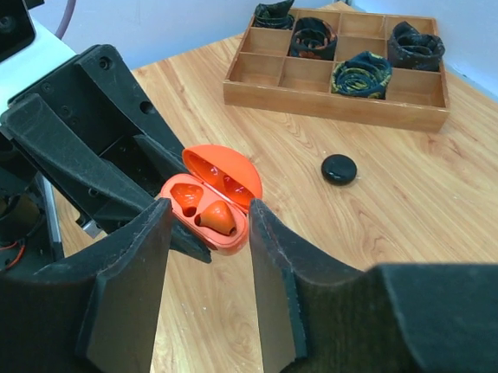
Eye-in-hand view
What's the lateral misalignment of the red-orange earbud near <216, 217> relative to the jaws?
right: 0.003 metres
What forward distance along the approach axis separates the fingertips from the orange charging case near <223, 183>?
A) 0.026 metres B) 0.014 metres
B
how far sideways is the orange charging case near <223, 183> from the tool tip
right: 0.006 metres
